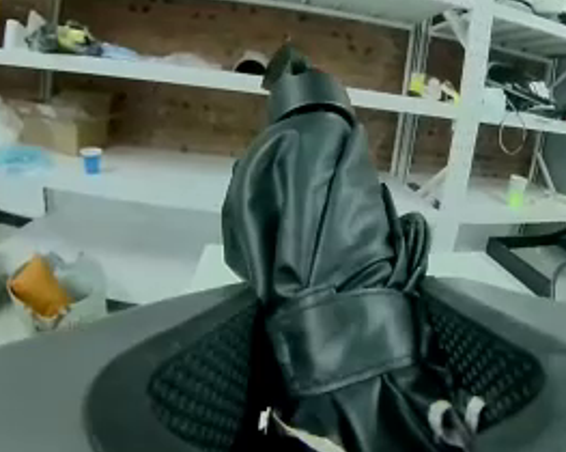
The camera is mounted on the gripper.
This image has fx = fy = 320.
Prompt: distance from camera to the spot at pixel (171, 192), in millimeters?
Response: 1138 mm

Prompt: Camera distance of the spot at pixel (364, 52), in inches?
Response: 58.1 in

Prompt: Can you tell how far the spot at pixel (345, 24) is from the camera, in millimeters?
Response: 1410 mm

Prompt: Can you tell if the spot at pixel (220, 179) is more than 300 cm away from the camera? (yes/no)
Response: no

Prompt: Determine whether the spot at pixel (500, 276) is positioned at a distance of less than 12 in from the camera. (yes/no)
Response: no

